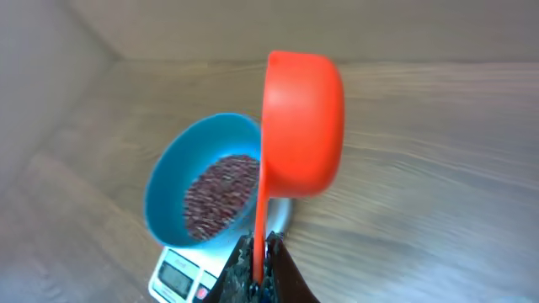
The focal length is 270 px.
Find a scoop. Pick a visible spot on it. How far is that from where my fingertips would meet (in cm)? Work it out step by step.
Where the fingertips would meet: at (266, 250), depth ≈ 9.5 cm
Scoop: at (303, 126), depth ≈ 8.7 cm
Ahead = object depth − fingertip depth = 8.7 − 9.5 = -0.8 cm
Right of the fingertips ≈ 1.2 cm
Down from the fingertips ≈ -4.2 cm
Distance = √(ahead² + right² + down²) = √((-0.8)² + 1.2² + (-4.2)²) = 4.4 cm
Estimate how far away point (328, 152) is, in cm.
8.8
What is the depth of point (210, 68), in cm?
63.1
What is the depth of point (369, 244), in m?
0.29
